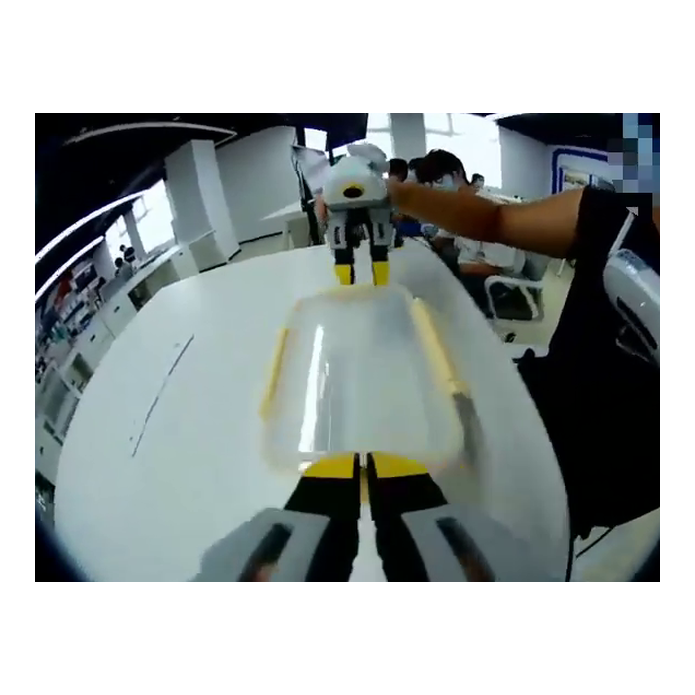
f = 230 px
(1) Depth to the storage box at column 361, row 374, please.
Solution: Seen from the camera, the storage box at column 361, row 374 lies at a depth of 28.2 cm.
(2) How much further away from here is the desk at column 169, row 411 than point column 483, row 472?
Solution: The camera's distance to the desk at column 169, row 411 is greater than its distance to point column 483, row 472 by 11.9 cm.
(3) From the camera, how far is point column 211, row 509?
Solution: The camera's distance to point column 211, row 509 comes out to 17.2 cm.
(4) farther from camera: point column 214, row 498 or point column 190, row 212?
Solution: Depth comparison of point column 214, row 498 and point column 190, row 212: the farther is point column 190, row 212.
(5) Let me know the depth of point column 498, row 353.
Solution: Point column 498, row 353 lies at roughly 26.3 cm from the camera.
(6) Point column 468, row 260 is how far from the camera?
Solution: In this image, the depth of point column 468, row 260 is roughly 92.5 cm.
